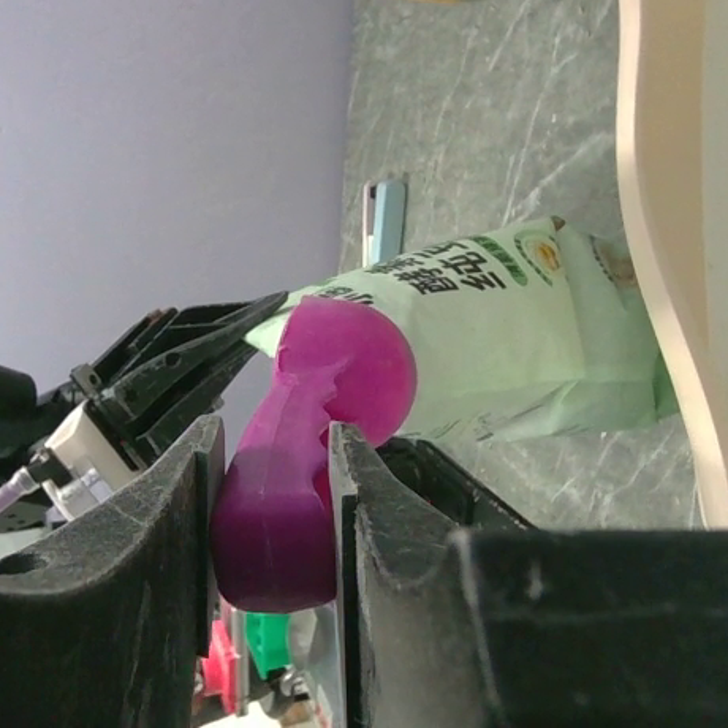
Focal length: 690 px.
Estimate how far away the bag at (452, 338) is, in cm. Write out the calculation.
Actual size ≈ 10.3 cm
Edges: (429, 248), (479, 441)
Apparent size = √((479 − 429)² + (441 − 248)²) = 199 px
Depth = focal length × actual size / apparent size = 690 × 10.3 / 199 = 35.7 cm
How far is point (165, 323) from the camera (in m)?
0.440
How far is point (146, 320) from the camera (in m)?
0.440
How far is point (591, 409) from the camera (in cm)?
36.5
